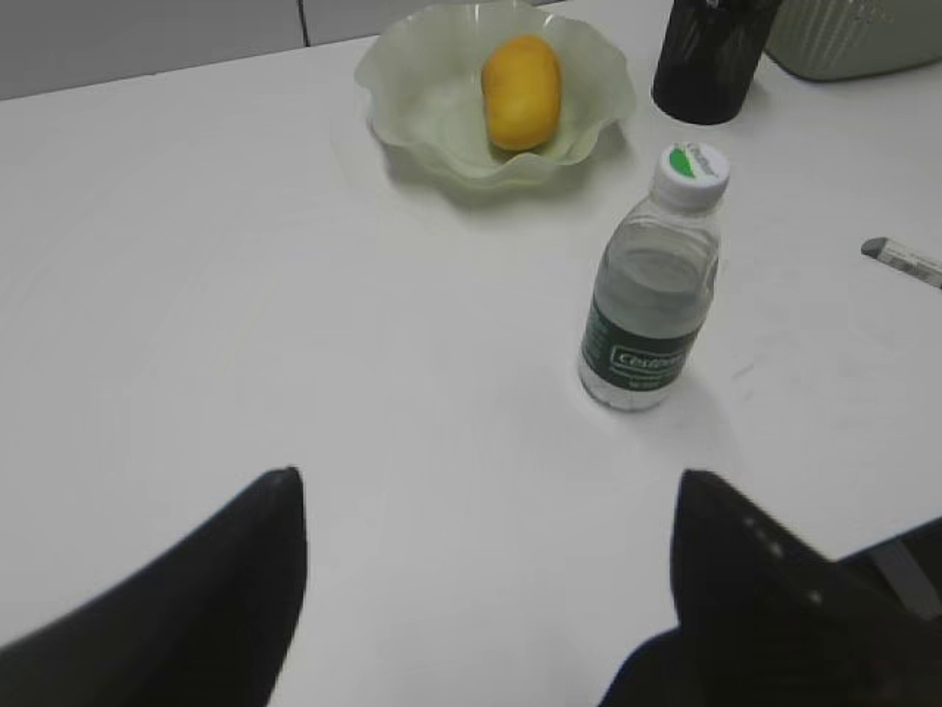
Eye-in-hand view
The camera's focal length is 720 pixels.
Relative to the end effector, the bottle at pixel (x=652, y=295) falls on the right.
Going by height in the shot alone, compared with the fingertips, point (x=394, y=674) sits lower.
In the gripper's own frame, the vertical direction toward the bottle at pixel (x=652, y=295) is down.
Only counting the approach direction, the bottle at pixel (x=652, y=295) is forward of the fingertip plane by 0.233 m.
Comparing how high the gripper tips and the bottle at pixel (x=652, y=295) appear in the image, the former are lower.
